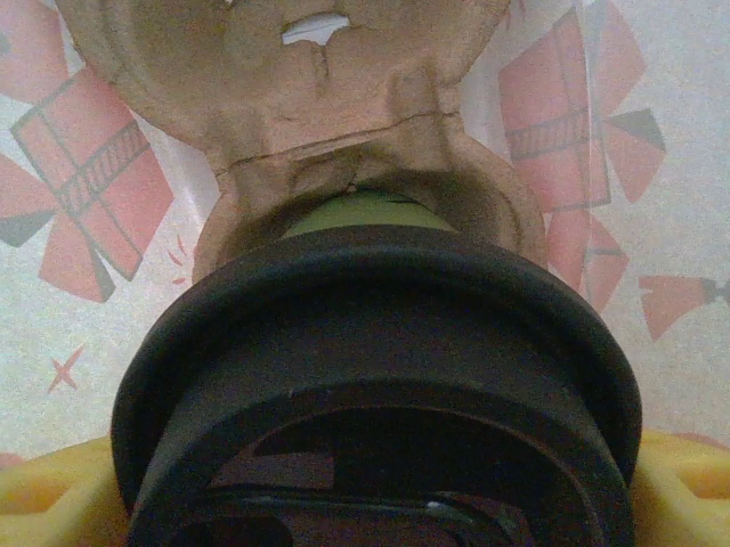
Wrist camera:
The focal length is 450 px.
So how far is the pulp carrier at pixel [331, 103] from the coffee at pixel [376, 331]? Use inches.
3.6 in.
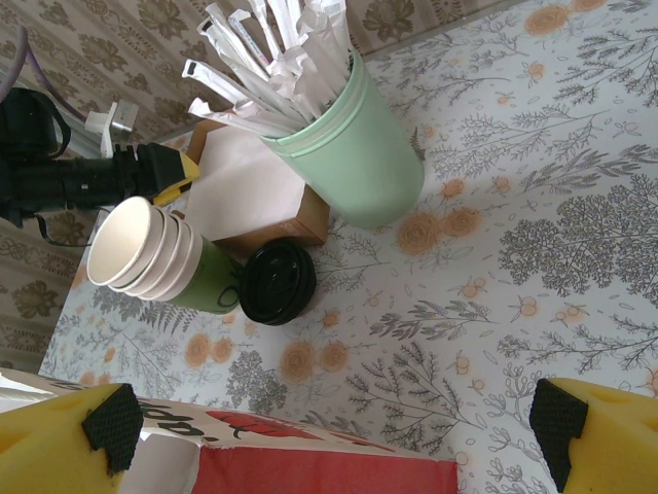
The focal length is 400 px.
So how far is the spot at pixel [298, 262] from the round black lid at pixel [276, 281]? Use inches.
1.8 in.
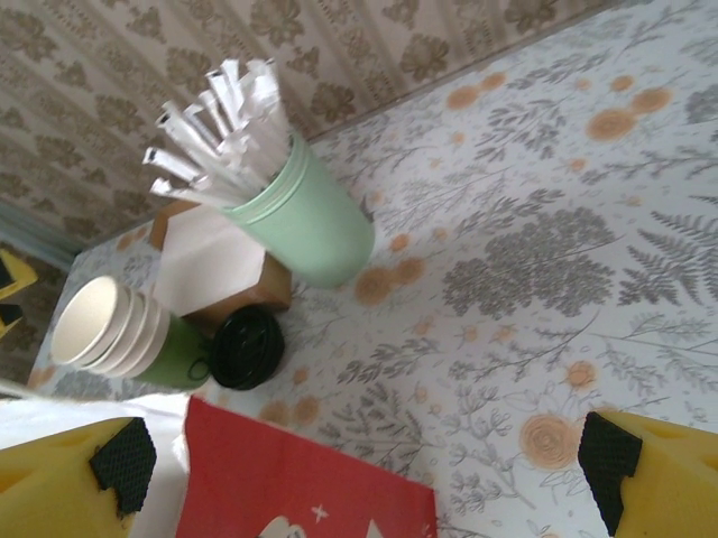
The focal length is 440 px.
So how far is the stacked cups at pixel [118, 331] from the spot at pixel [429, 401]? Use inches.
11.2 in.
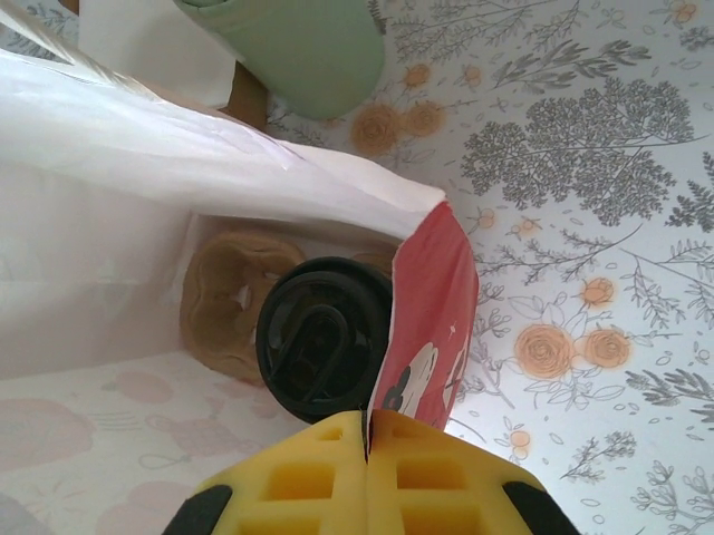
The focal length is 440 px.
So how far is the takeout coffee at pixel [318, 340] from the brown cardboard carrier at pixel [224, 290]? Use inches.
5.2 in.
